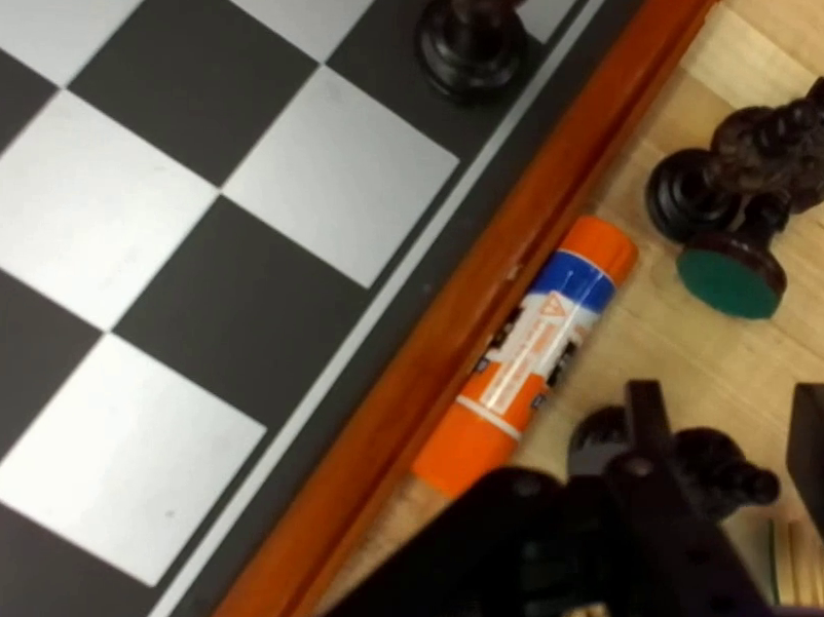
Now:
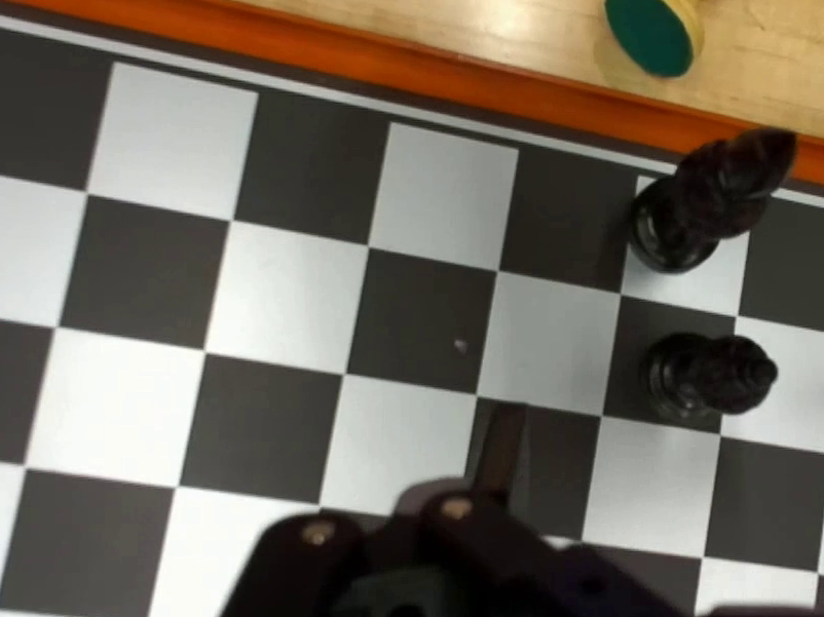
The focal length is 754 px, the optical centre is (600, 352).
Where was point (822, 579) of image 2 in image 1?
[221, 201]
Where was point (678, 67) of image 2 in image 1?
out of view
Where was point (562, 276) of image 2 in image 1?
out of view
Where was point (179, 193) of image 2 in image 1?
out of view
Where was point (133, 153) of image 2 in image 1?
out of view
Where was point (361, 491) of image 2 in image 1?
out of view
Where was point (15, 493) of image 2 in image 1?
out of view
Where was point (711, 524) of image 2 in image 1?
[100, 56]
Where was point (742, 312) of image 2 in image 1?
out of view
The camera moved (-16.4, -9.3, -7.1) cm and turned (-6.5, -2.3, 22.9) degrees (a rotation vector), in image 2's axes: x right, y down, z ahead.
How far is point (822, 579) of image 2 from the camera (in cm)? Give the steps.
Match in image 1: (221, 201)
Lens distortion: small
Corrected for the turn = (221, 201) rotated by (6.5, 2.3, -22.9) degrees = (206, 271)
Parallax in x = 206 - 822 = -616 px
Pixels from centre = 206 - 600 = -394 px
Depth = (focal length · move right - pixels from centre · move ahead) / parallax = (754 · (-16.4) - (-394) · (-7.1)) / (-616) = (-12365.6 - 2797.4) / (-616) = -15163 / (-616) = 24.6 cm
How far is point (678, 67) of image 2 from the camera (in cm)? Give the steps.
Match in image 1: out of view, so can't triangulate
Estimated depth ≈ 25.2 cm
